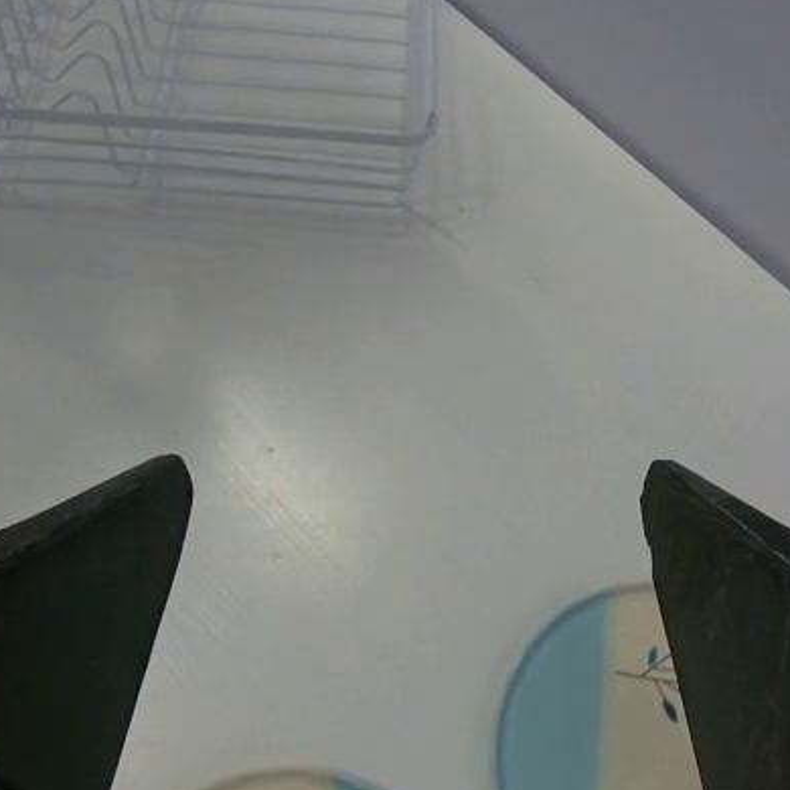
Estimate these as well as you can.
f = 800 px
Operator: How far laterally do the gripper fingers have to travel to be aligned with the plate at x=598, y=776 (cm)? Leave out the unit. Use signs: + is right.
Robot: 9.6
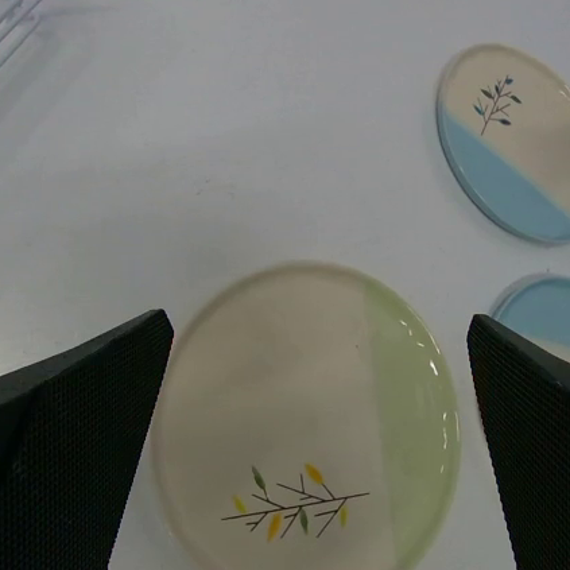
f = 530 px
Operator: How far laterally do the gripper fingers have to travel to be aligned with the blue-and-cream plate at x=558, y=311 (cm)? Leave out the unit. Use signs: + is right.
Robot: 19.7
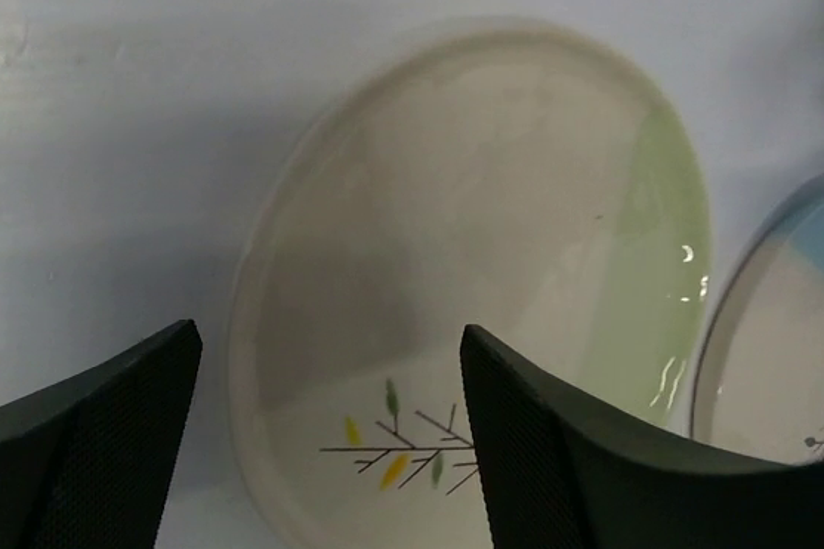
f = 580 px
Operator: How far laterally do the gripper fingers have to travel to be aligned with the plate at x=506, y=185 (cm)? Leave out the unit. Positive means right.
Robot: 5.8
